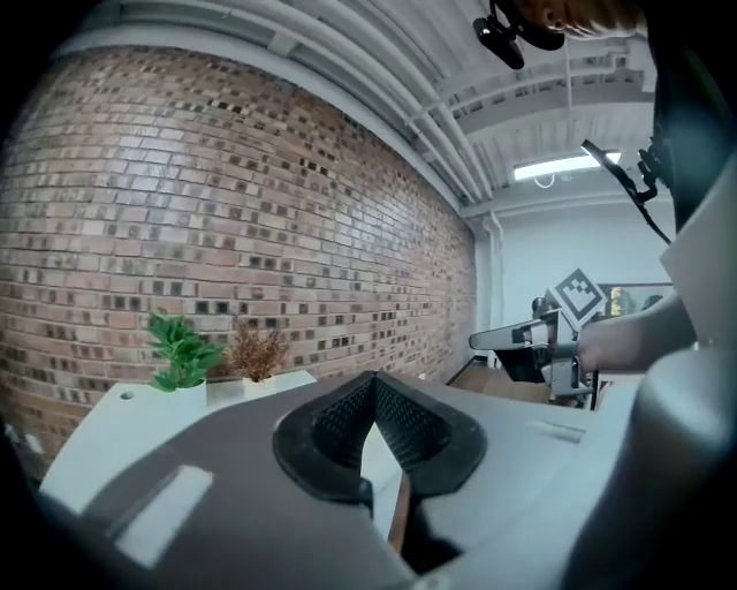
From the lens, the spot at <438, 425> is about 0.059 metres away.
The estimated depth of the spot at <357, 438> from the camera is 0.081 metres.
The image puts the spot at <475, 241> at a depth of 2.886 metres.
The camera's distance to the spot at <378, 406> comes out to 0.098 metres.
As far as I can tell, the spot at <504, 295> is 2.366 metres from the camera.
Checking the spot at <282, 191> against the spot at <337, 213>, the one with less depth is the spot at <282, 191>.
